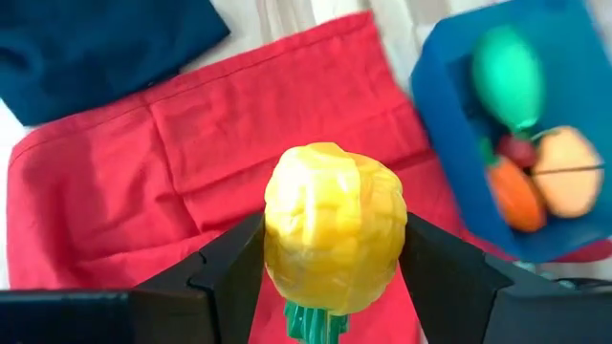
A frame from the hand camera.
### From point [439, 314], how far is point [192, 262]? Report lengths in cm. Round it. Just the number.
6

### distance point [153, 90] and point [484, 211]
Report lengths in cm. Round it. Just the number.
30

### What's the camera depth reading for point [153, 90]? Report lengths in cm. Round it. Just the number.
28

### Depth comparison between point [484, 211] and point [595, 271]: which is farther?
point [595, 271]

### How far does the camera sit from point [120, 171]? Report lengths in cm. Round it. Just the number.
27

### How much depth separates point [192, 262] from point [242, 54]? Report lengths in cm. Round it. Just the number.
22

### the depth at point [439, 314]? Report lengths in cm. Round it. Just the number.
8

